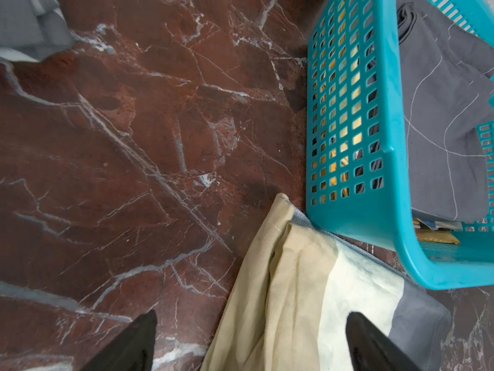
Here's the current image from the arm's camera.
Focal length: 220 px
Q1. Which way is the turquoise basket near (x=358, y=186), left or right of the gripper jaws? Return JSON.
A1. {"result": "right"}

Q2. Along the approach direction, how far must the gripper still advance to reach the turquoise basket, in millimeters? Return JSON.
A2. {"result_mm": 74}

